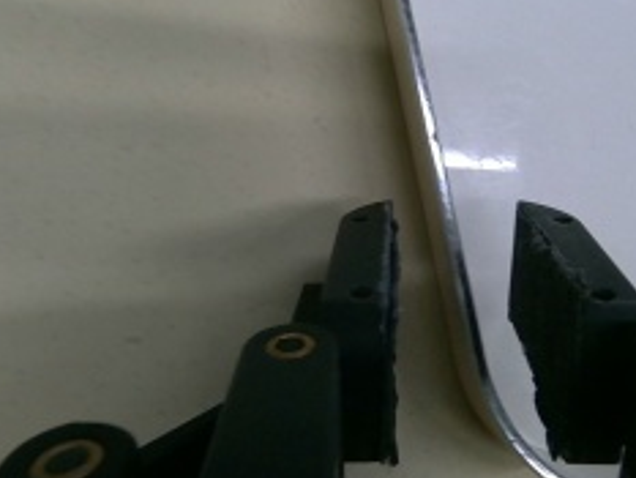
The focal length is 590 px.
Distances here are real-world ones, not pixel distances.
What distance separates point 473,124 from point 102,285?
90mm

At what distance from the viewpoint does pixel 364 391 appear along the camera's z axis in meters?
0.074

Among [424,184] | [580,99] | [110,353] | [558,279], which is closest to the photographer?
[558,279]

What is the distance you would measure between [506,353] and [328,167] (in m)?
0.053

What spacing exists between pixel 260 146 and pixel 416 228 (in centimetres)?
3.7

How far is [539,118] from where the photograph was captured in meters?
0.149

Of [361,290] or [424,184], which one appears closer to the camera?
[361,290]

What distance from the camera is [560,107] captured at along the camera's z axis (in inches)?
6.04

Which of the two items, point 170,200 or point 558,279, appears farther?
point 170,200

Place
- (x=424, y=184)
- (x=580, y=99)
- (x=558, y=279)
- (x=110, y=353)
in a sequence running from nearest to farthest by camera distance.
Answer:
(x=558, y=279) → (x=110, y=353) → (x=424, y=184) → (x=580, y=99)

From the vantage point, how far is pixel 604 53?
0.544ft

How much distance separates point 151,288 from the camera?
0.107 metres

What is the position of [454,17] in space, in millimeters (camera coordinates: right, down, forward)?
(36, -58, 149)

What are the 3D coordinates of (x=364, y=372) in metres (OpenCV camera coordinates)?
(0.006, 0.017, 0.074)

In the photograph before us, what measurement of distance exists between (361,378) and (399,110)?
7.8cm

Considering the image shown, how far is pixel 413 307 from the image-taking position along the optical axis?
4.82 inches

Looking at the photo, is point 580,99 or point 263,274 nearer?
point 263,274

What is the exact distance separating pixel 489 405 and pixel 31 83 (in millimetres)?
95

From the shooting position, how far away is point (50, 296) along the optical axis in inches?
4.00

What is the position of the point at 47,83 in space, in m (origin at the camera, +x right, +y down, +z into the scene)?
(-0.047, -0.028, 0.111)

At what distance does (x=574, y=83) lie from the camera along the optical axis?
0.158 meters

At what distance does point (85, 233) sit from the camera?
10.6 cm
